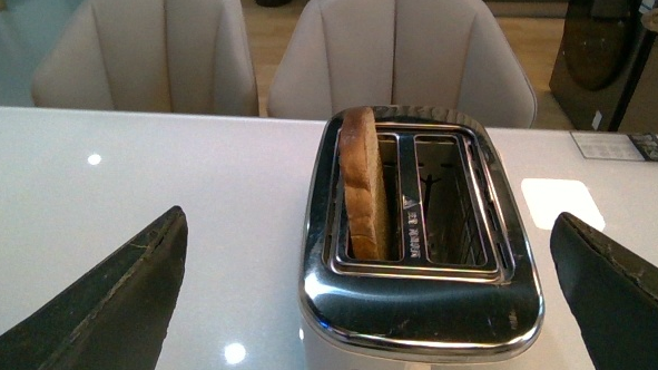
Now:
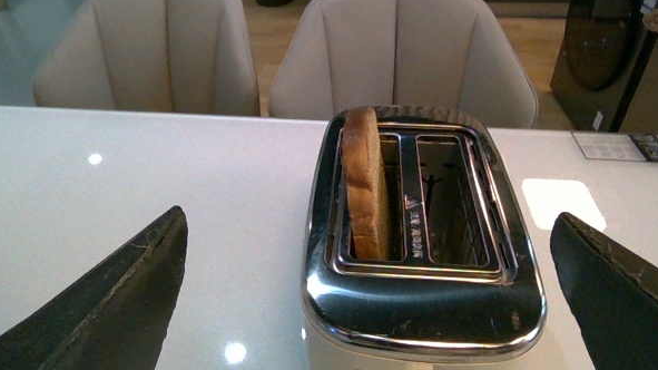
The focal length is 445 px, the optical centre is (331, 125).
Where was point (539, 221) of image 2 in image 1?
[538, 221]
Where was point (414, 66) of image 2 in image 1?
[413, 66]
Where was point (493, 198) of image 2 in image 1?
[491, 198]
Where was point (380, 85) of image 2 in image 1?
[378, 85]
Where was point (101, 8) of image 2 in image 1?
[100, 8]
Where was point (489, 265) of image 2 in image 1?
[487, 265]
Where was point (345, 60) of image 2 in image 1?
[344, 60]
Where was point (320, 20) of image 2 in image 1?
[318, 20]
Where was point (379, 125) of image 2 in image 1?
[377, 125]
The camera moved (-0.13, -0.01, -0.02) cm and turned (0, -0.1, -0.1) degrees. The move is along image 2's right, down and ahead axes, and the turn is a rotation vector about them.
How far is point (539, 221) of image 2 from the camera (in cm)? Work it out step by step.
Same point in image 1: (538, 221)
Lens distortion: small
Corrected for the turn = (538, 221) rotated by (0, 0.1, 0.1) degrees = (539, 221)
Shift in x = 539 − 539 = 0 px, too small to triangulate
Depth ≈ 57.3 cm
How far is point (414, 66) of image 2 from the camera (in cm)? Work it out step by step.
Same point in image 1: (413, 66)
Lens distortion: small
Corrected for the turn = (413, 66) rotated by (0, 0.1, 0.1) degrees = (414, 66)
Shift in x = 414 − 414 = 0 px, too small to triangulate
Depth ≈ 88.8 cm
